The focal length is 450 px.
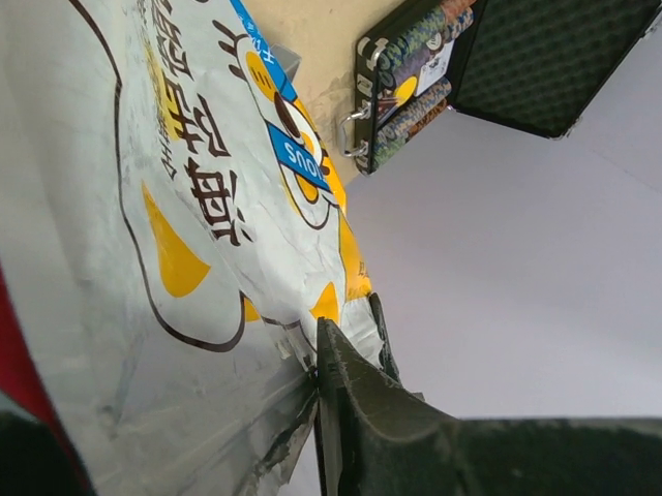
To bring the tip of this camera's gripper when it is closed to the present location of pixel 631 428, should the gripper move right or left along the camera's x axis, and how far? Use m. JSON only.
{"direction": "right", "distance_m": 0.041}

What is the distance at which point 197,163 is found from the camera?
0.150 m

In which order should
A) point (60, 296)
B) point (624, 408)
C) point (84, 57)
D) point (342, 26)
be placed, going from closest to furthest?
point (60, 296)
point (84, 57)
point (342, 26)
point (624, 408)

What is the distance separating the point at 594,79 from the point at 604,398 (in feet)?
1.587

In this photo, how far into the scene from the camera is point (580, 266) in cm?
77.8

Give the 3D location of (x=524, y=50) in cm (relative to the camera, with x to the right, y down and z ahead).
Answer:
(28.9, -29.6, 68.4)

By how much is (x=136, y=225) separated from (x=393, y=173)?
80.3 centimetres

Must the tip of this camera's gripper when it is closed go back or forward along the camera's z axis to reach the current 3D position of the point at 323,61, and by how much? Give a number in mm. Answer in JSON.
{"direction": "forward", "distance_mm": 380}

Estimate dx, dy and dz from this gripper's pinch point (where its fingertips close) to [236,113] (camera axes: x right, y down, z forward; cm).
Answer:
(-2.2, -8.2, 3.7)

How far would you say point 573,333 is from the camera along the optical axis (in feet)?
2.445

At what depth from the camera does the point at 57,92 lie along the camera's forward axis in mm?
87

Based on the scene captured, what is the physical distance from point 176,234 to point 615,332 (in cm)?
80.8

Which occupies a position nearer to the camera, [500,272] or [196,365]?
[196,365]

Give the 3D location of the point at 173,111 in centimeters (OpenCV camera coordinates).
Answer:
(-5.6, -4.8, 15.2)

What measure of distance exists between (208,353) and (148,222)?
0.036m

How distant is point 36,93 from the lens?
0.084m

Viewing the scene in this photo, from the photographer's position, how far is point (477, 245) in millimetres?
810

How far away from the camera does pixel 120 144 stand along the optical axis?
4.07 inches

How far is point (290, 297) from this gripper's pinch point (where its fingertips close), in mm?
14

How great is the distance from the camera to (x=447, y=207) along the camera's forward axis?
0.839m

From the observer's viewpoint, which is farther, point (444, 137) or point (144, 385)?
point (444, 137)

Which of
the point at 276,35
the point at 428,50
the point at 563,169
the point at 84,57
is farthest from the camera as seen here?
the point at 563,169

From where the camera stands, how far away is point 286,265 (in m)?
0.165

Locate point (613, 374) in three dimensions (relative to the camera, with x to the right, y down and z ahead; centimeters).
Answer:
(44.1, 19.9, 71.9)

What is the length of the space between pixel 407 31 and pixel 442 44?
0.342ft

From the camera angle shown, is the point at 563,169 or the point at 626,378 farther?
the point at 563,169

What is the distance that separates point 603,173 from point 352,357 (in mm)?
878
